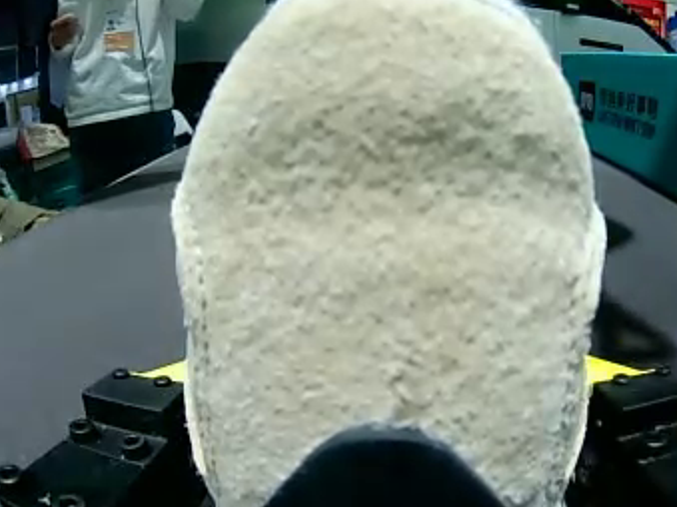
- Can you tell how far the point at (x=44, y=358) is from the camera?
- The depth is 0.168 metres.
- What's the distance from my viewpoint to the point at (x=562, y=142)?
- Somewhere near 0.054 metres.
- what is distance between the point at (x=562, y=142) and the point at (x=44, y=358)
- Around 0.223 metres, point to point.
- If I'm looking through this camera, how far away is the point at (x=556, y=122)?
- The camera is 0.054 metres from the point at (x=556, y=122).
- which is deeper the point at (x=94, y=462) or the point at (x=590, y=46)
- The more distant is the point at (x=590, y=46).
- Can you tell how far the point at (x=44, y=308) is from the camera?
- I'd say 0.209 metres.
